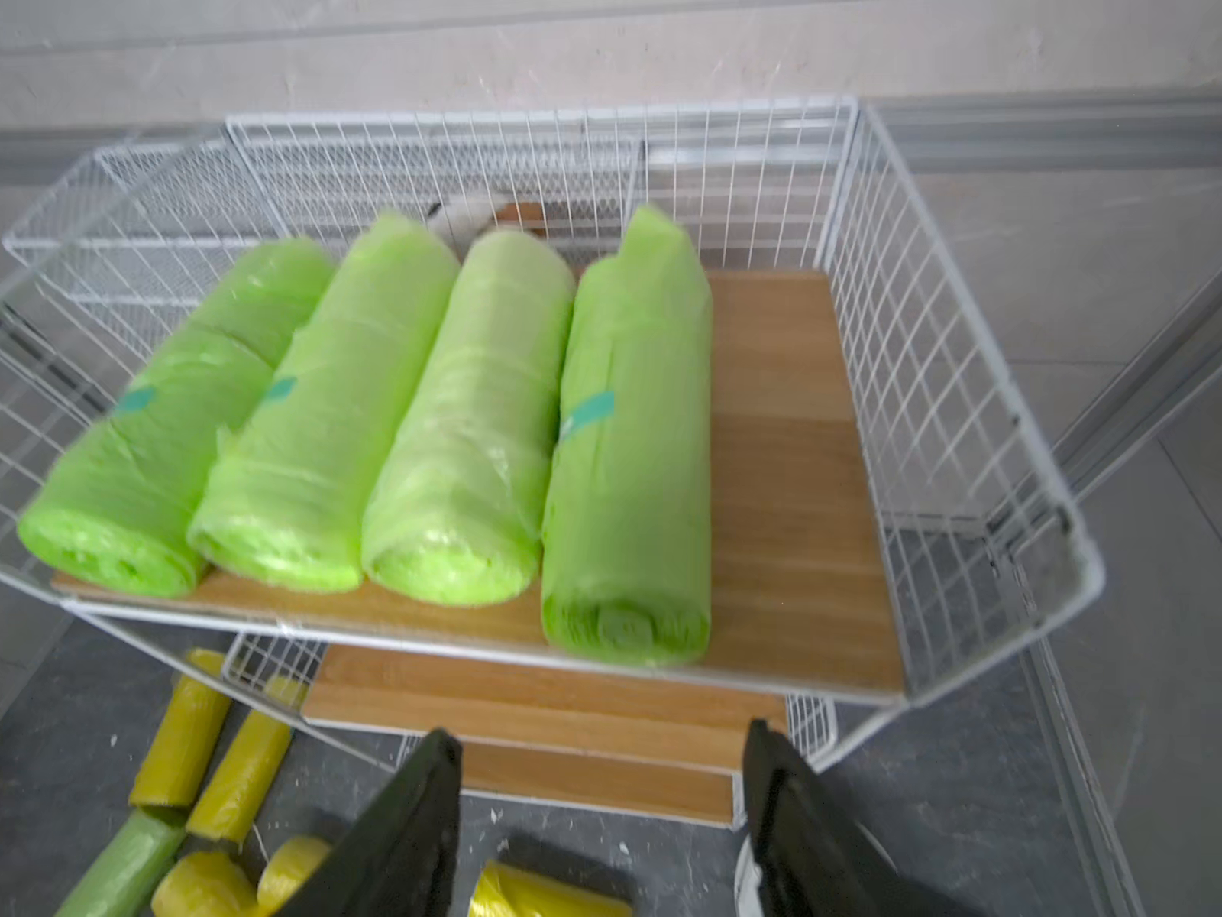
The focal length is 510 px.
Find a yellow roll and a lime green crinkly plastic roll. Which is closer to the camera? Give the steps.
Yellow roll: at (172, 772), depth ≈ 49.3 cm
Lime green crinkly plastic roll: at (274, 526), depth ≈ 14.5 cm
Comparison: 14.5 < 49.3
Answer: lime green crinkly plastic roll
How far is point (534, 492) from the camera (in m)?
0.149
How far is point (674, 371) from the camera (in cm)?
15.9
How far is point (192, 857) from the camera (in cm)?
45.1
